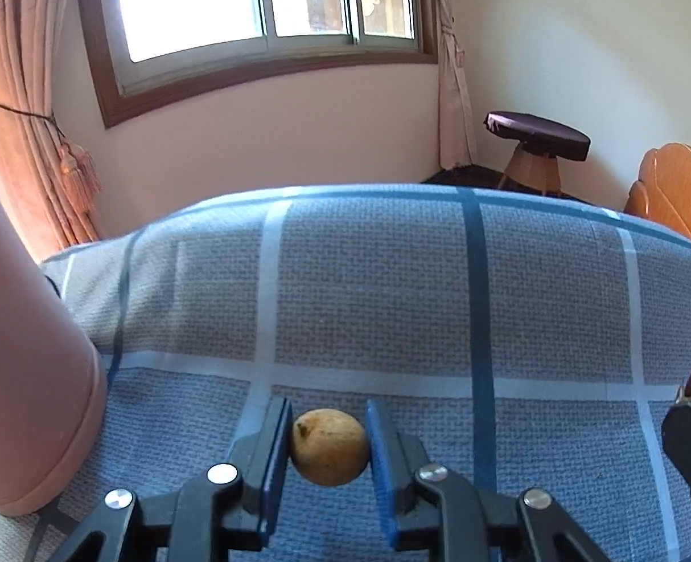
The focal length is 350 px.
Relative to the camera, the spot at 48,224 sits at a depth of 53 cm.
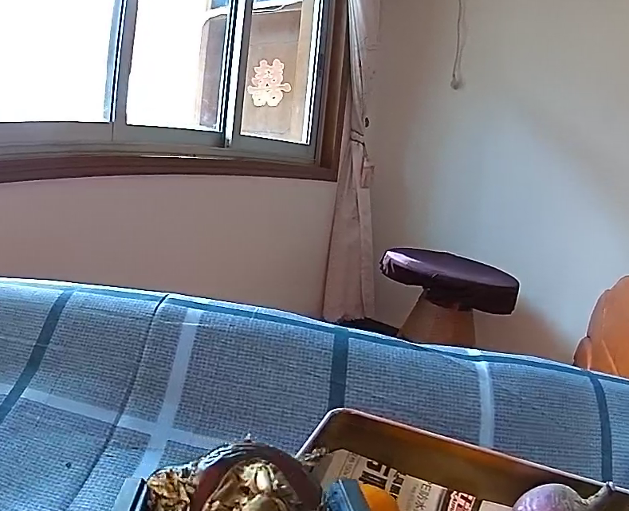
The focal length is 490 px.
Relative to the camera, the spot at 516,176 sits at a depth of 227 cm.
